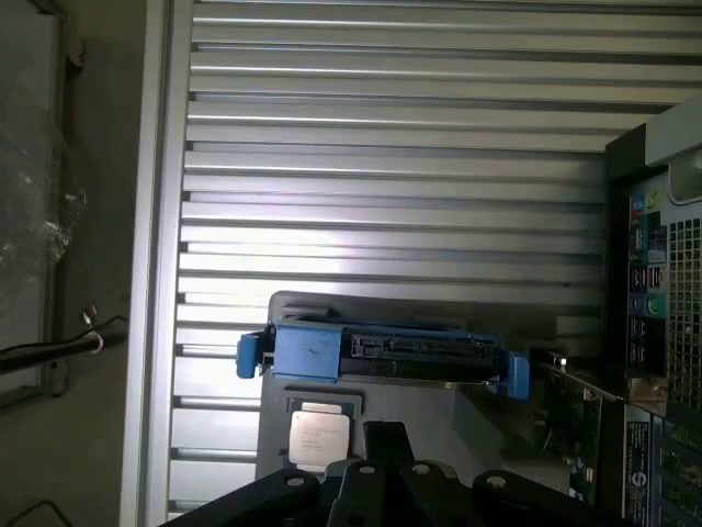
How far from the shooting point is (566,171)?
328 millimetres

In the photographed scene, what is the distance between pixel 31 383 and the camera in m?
1.091

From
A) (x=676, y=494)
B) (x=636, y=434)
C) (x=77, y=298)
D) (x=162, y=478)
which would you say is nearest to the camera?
(x=676, y=494)

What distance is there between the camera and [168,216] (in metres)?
0.336

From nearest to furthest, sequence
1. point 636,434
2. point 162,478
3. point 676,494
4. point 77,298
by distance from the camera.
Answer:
point 676,494, point 636,434, point 162,478, point 77,298

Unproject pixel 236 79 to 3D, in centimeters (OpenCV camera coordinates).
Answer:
(-9.0, -15.0, 34.0)

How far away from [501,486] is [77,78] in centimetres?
148.5

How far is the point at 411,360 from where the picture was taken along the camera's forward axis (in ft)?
0.568

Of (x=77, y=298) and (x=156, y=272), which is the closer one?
(x=156, y=272)

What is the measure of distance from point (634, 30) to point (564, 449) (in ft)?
1.041

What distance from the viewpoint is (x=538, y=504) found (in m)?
0.091

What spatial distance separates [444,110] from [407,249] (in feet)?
0.368

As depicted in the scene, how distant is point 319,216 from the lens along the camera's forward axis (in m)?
0.331

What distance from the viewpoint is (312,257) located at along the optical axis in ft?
1.081

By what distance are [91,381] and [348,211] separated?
1.140 metres

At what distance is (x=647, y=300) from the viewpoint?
0.284 metres

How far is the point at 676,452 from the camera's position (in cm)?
27.7

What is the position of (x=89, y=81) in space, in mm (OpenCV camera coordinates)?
(-732, -524, 1197)

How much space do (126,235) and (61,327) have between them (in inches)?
11.86

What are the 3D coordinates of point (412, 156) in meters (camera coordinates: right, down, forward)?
(0.048, -0.086, 0.331)

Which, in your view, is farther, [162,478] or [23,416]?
[23,416]

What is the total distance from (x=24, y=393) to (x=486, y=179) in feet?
4.068

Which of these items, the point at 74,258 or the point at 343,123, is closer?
the point at 343,123
